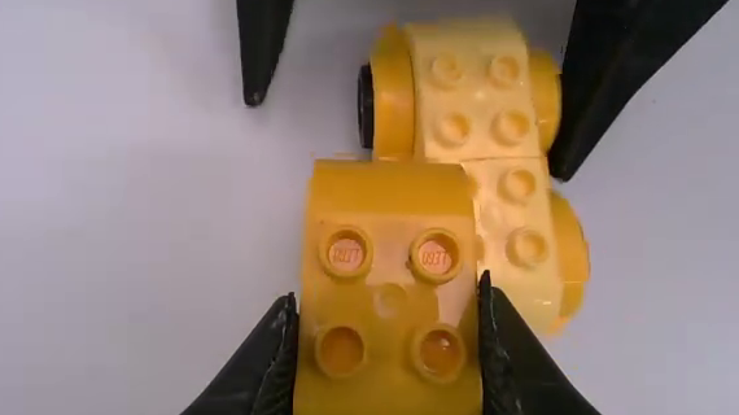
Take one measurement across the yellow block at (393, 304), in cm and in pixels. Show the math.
Real size ≈ 3.1 cm
Opposite edges: (301, 304), (475, 304)
Size in pixels = 475 − 301 = 174 px
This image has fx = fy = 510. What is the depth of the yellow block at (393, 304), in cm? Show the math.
Depth = focal length × real size / size in pixels = 510 × 3.1 / 174 = 9.1 cm
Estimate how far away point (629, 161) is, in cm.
18.1
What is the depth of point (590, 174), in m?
0.179
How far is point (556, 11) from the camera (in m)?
0.195
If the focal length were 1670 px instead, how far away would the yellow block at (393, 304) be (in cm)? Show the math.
Depth = focal length × real size / size in pixels = 1670 × 3.1 / 174 = 29.8 cm
